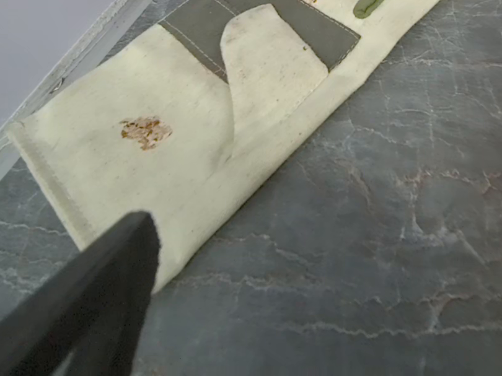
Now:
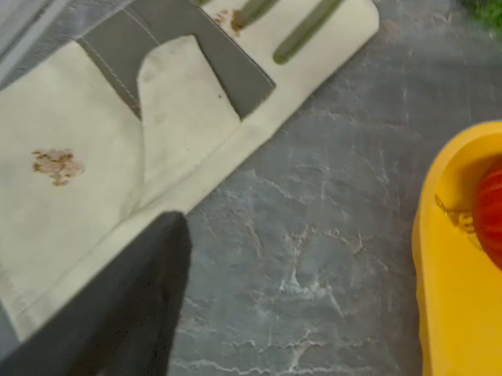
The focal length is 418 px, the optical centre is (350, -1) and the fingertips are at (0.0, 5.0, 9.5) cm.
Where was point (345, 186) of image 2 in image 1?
[456, 125]
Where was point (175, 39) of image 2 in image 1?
[253, 8]
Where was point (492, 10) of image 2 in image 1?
out of view
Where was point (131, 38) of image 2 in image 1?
[210, 15]
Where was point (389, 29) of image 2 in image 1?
out of view
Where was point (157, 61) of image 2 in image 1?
[238, 26]
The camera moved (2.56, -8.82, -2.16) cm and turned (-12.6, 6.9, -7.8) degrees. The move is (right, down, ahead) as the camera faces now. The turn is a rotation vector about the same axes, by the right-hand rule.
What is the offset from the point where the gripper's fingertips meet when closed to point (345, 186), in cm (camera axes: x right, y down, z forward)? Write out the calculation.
In image 1: (456, 125)
Lens distortion: small
Corrected for the turn = (456, 125) rotated by (12.6, -6.9, 7.8) degrees = (390, 37)
Shift in y = 37 - 186 = -149 px
Pixels from centre = 37 - (-1) = 38 px
Depth = (focal length * move down - pixels from centre * move ahead) / shift = (418 * (-8.82) - 38 * (-2.16)) / (-149) = (-3686.76 - (-82.08)) / (-149) = -3604.68 / (-149) = 24.2 cm
Right of the camera ~ -0.3 cm
Down from the camera ~ 10.2 cm
From the fingertips = (right, down, depth) - fingertips = (-0.3, 10.2, 24.2) - (0.0, 5.0, 9.5) = (-0.3, 5.2, 14.7) cm
Would closing now pinch that exact spot? no
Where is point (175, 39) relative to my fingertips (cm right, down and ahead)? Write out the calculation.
In image 1: (253, 8)
Lens distortion: small
Corrected for the turn = (253, 8) rotated by (12.6, -6.9, 7.8) degrees = (201, -104)
Shift in y = -104 - 39 = -143 px
Pixels from centre = -104 - (-1) = -103 px
Depth = (focal length * move down - pixels from centre * move ahead) / shift = (418 * (-8.82) - (-103) * (-2.16)) / (-143) = (-3686.76 - 222.48) / (-143) = -3909.24 / (-143) = 27.3 cm
Right of the camera = (x - centre x) * depth / focal length = (175 - 350) * 27.3 / 418 = -11.4 cm
Down from the camera = (y - centre y) * depth / focal length = (39 - (-1)) * 27.3 / 418 = 2.6 cm
From the fingertips = (right, down, depth) - fingertips = (-11.4, 2.6, 27.3) - (0.0, 5.0, 9.5) = (-11.4, -2.4, 17.8) cm
Would closing now pinch that exact spot? no
